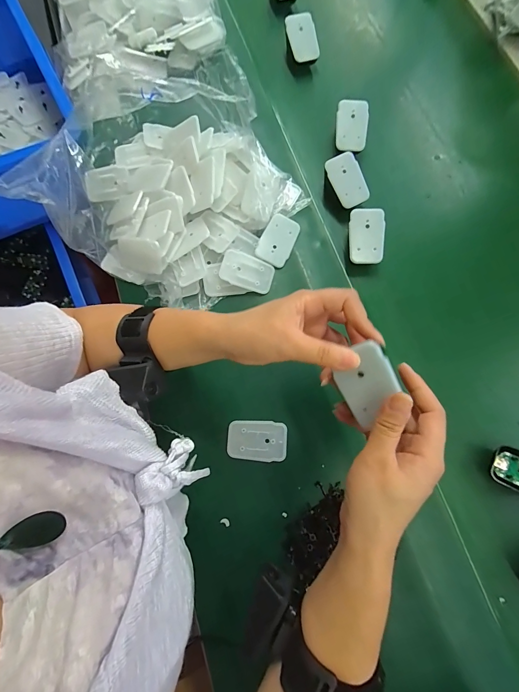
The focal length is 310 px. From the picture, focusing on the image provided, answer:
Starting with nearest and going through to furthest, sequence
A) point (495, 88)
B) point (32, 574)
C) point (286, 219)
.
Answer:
point (32, 574), point (286, 219), point (495, 88)

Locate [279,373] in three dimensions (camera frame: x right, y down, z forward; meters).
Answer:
(0.024, 0.034, 0.379)

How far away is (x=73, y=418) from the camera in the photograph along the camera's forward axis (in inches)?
8.65

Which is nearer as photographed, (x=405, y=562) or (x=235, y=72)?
(x=235, y=72)

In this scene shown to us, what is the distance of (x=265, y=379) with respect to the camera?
37.9 cm

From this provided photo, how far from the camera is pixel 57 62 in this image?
471 mm

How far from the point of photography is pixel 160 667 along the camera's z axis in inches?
7.36

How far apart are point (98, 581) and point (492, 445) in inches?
16.37

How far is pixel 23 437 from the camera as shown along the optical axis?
0.176m

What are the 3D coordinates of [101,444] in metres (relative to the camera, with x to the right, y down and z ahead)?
(-0.106, 0.067, 0.210)

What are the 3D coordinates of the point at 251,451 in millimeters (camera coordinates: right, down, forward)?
(-9, 125, 369)

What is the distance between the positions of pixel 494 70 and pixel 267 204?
511 millimetres

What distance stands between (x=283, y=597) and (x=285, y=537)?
106 millimetres

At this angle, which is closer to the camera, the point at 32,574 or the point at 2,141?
the point at 32,574

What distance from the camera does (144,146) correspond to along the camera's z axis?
1.461 ft

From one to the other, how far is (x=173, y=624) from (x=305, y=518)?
17.9 centimetres

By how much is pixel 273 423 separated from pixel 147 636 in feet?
0.734

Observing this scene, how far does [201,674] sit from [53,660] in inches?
23.84

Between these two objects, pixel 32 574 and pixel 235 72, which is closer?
pixel 32 574

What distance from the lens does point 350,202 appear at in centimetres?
41.9

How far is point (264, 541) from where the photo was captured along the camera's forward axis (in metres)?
0.349

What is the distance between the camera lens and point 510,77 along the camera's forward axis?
533 mm

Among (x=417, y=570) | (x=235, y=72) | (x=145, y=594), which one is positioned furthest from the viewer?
(x=417, y=570)
